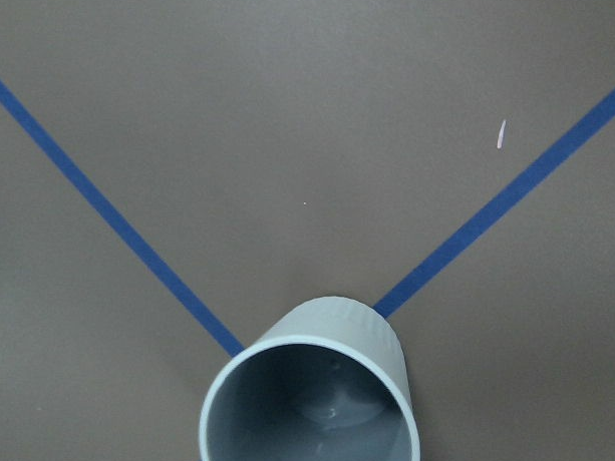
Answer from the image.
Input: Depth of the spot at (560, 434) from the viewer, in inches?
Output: Close to 9.7 inches.
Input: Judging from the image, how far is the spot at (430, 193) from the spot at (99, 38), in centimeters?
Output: I get 22.4 centimeters.
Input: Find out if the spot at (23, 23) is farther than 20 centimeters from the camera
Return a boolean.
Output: true
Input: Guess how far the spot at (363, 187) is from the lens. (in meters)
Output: About 0.261 meters from the camera.
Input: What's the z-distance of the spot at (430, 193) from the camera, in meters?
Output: The spot at (430, 193) sits about 0.254 meters away.
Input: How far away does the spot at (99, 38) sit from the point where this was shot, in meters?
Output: 0.289 meters, roughly.
